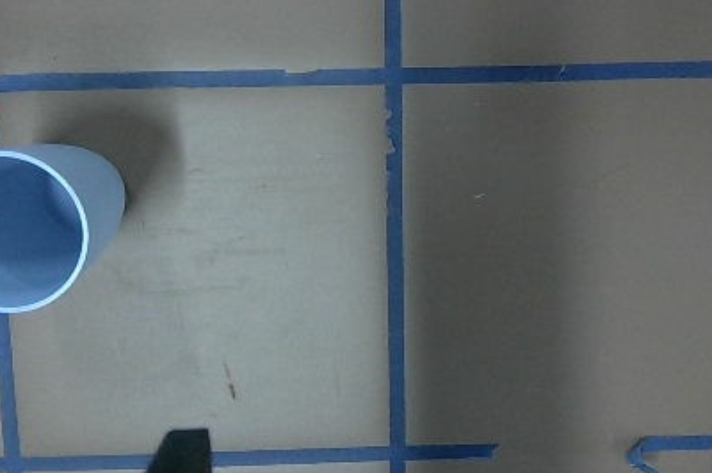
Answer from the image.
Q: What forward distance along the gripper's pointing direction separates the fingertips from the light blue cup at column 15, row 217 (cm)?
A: 31.1 centimeters
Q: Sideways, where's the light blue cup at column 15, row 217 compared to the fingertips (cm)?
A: left by 23.1 centimeters
